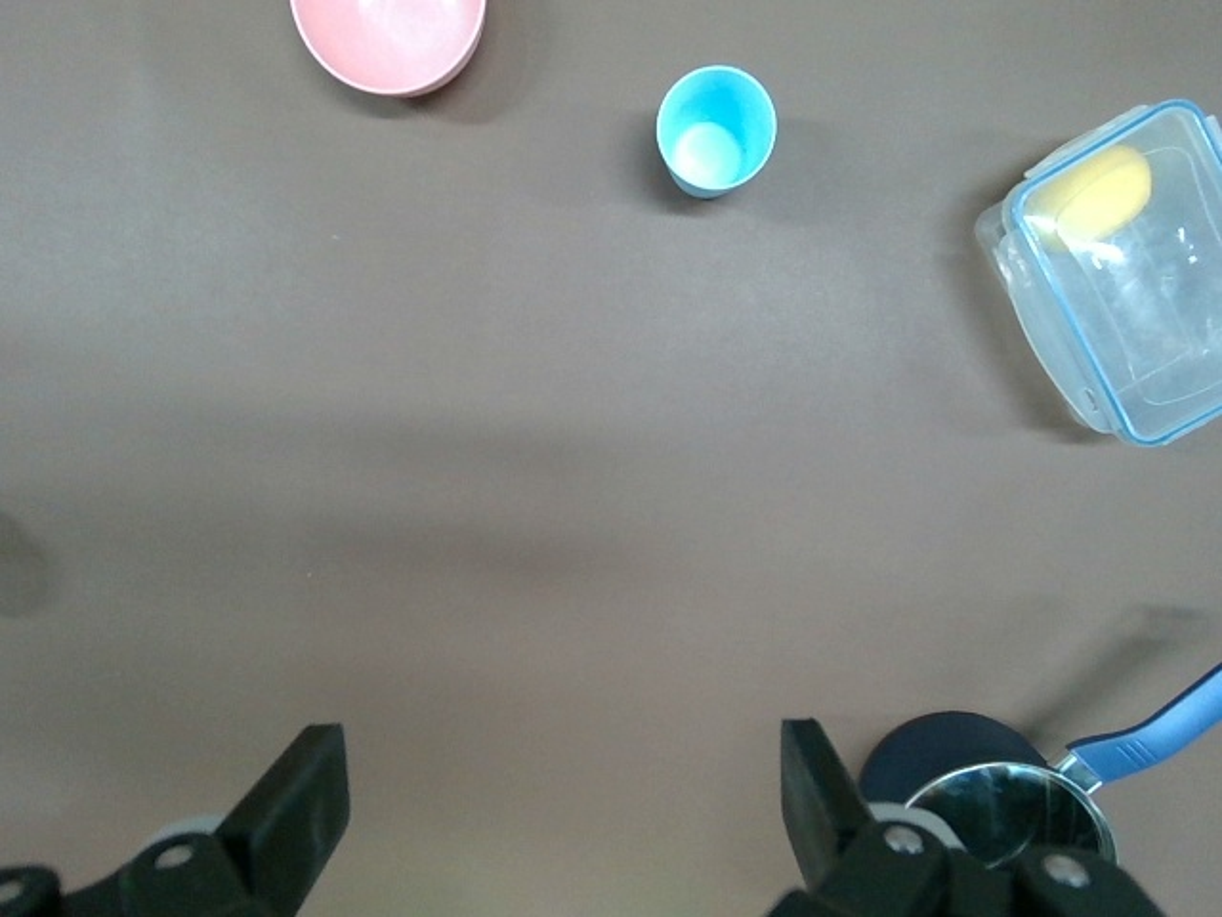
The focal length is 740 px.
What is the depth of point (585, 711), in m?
0.622
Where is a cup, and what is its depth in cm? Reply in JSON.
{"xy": [715, 115], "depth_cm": 53.1}
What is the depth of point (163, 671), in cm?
63.7
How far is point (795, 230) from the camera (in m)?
0.552
